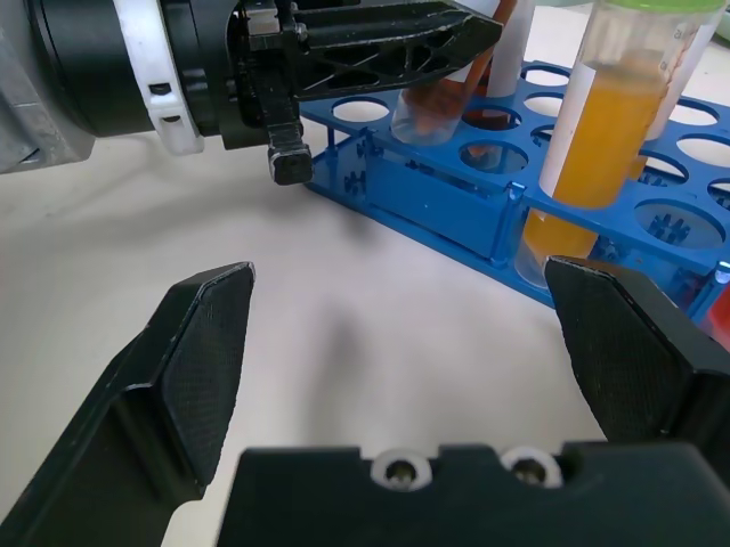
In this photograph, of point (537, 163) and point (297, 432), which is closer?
point (297, 432)

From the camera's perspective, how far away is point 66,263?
203 millimetres

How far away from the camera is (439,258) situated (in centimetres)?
20.6

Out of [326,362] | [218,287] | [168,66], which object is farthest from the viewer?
[326,362]

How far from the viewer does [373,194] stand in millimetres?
216

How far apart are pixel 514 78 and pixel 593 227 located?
4.19 inches

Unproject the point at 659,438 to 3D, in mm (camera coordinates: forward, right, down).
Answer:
(66, 44, 25)

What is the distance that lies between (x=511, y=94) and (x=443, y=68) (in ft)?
0.312

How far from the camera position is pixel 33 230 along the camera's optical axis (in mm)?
219

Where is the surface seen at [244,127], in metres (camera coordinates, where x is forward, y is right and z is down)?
(0.144, -0.037, -0.047)

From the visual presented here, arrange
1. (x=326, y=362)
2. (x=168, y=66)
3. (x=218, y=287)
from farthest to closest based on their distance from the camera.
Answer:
(x=326, y=362), (x=168, y=66), (x=218, y=287)

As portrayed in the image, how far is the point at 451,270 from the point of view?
20.0cm

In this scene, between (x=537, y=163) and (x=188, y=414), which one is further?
(x=537, y=163)

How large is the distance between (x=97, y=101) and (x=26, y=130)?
0.022m

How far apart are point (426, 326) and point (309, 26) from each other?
11.1 cm

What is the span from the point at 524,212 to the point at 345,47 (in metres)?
0.093

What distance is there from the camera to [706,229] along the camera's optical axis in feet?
0.523

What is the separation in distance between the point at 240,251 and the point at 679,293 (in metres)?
0.176

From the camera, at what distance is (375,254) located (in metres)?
0.207

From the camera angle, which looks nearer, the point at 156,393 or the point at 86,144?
the point at 156,393

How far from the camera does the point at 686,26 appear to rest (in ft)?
0.395

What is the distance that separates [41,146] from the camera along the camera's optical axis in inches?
5.22

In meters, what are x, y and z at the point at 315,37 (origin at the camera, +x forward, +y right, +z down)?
(0.131, -0.013, -0.069)
